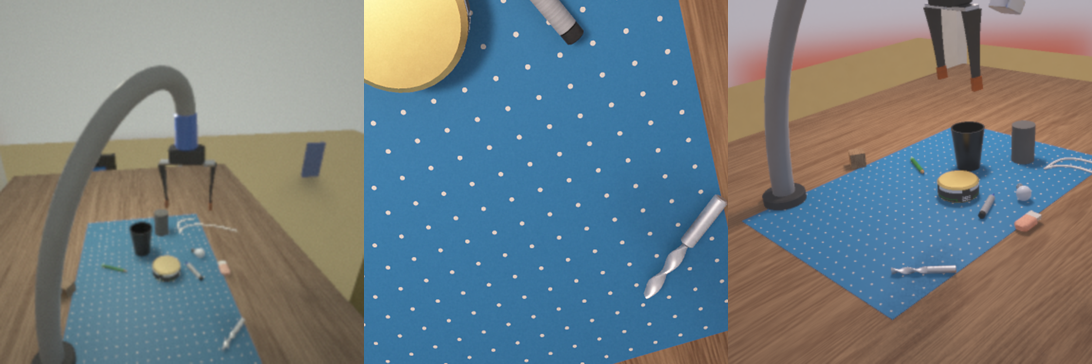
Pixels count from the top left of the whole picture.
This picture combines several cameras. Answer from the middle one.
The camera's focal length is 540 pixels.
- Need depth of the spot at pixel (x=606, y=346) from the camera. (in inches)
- 19.0 in.
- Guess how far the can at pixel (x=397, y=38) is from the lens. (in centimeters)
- 31.2 cm.
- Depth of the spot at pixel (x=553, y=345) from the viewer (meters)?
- 0.477 m.
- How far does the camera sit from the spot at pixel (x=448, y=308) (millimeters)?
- 450 mm.
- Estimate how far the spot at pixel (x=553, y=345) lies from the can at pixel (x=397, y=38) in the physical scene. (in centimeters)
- 29.8 cm.
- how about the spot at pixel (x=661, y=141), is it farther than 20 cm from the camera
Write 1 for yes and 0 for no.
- 1
